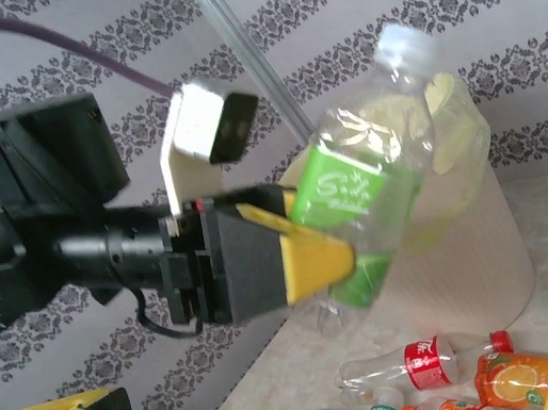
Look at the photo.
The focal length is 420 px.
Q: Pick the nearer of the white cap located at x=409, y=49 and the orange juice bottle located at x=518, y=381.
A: The white cap
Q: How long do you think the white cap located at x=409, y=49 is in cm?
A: 2.9 cm
